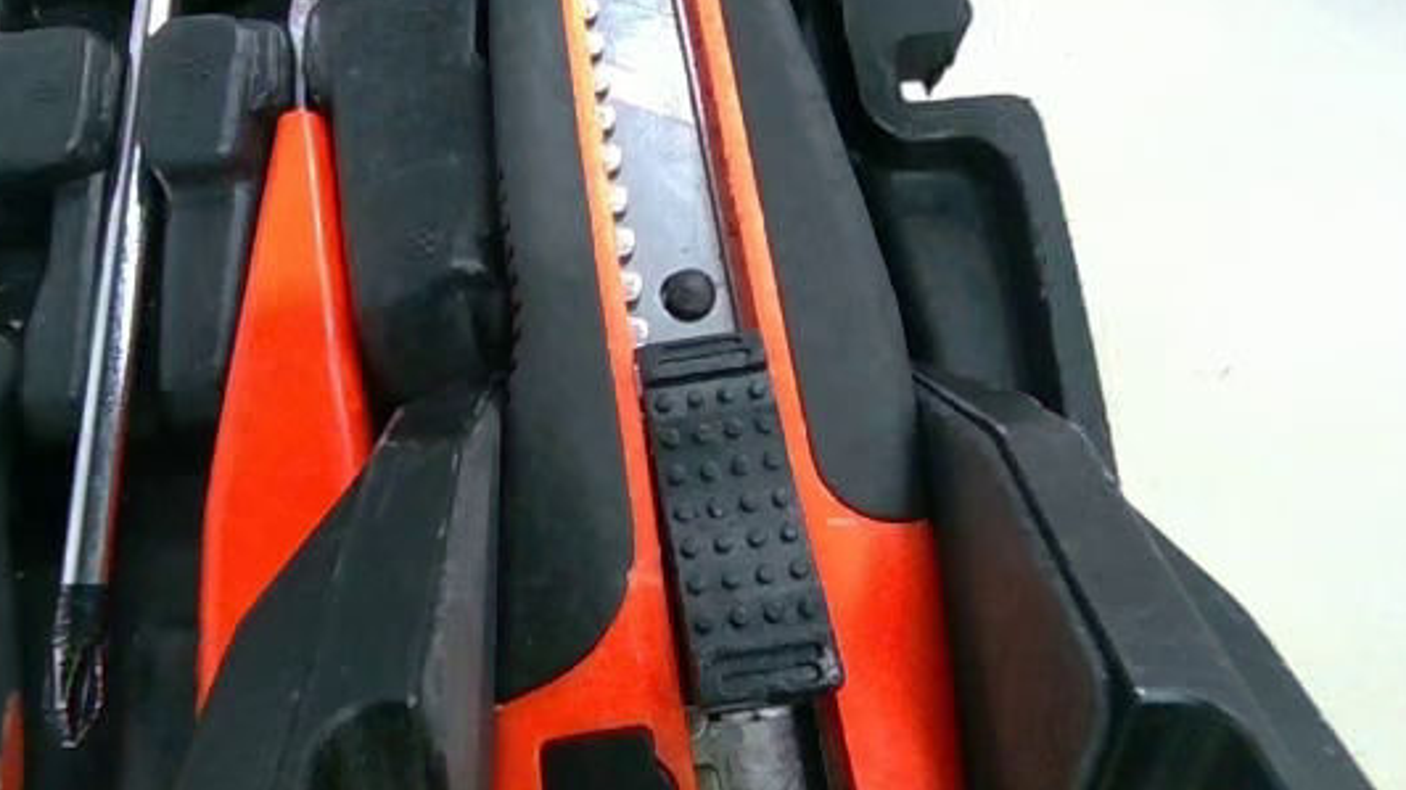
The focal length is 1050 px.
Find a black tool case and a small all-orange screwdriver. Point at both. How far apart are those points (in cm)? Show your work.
Black tool case: at (1119, 764), depth: about 6.2 cm
Small all-orange screwdriver: at (294, 434), depth: about 9.4 cm
Difference across the image: about 6.2 cm
Depth difference = 9.4 - 6.2 = 3.2 cm
Total distance = sqrt(difference across the image^2 + depth difference^2) = sqrt(6.2^2 + 3.2^2) = 7.0 cm
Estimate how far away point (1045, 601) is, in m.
0.068
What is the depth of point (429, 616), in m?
0.066
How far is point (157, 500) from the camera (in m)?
0.101
